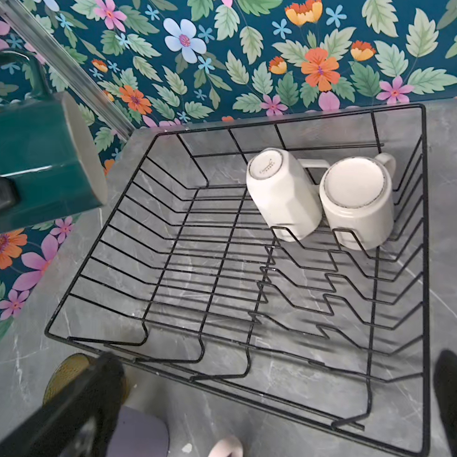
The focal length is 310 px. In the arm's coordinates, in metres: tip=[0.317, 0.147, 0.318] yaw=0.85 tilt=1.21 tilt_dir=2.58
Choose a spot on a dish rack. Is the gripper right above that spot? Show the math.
Dish rack: pixel (289, 328)
Spot straight below the gripper: (389, 449)
Error right in the image: about -0.096 m
Error up in the image: about 0.118 m
Image right, in the arm's axes = (cos(yaw), sin(yaw)) = (cos(0.85), sin(0.85)) = (0.660, 0.751)
Image up, in the arm's axes = (-sin(yaw), cos(yaw)) = (-0.751, 0.660)
Move = error right * image right + error up * image up = -0.096 * (0.660, 0.751) + 0.118 * (-0.751, 0.660) = (-0.152, 0.006) m
Target = tip + move = (0.317, 0.147) + (-0.152, 0.006) = (0.165, 0.153) m
Length of the move = sqrt((-0.152)^2 + 0.006^2) = 0.152 m
Lined up (within 0.02 m)? 0.152 >= 0.02, so no
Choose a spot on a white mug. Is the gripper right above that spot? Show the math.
White mug: pixel (227, 448)
Spot straight below the gripper: (389, 449)
Error right in the image: about -0.133 m
Error up in the image: about -0.002 m
Image right, in the arm's axes = (cos(yaw), sin(yaw)) = (cos(0.85), sin(0.85)) = (0.660, 0.751)
Image up, in the arm's axes = (-sin(yaw), cos(yaw)) = (-0.751, 0.660)
Move = error right * image right + error up * image up = -0.133 * (0.660, 0.751) + (-0.002) * (-0.751, 0.660) = (-0.086, -0.101) m
Target = tip + move = (0.317, 0.147) + (-0.086, -0.101) = (0.231, 0.046) m
Length of the move = sqrt((-0.086)^2 + (-0.101)^2) = 0.133 m
Lined up (within 0.02 m)? 0.133 >= 0.02, so no
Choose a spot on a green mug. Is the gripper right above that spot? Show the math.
Green mug: pixel (28, 143)
Spot straight below the gripper: (389, 449)
Error right in the image: about -0.143 m
Error up in the image: about 0.118 m
Image right, in the arm's axes = (cos(yaw), sin(yaw)) = (cos(0.85), sin(0.85)) = (0.660, 0.751)
Image up, in the arm's axes = (-sin(yaw), cos(yaw)) = (-0.751, 0.660)
Move = error right * image right + error up * image up = -0.143 * (0.660, 0.751) + 0.118 * (-0.751, 0.660) = (-0.183, -0.030) m
Target = tip + move = (0.317, 0.147) + (-0.183, -0.030) = (0.134, 0.117) m
Length of the move = sqrt((-0.183)^2 + (-0.030)^2) = 0.185 m
Lined up (within 0.02 m)? 0.185 >= 0.02, so no
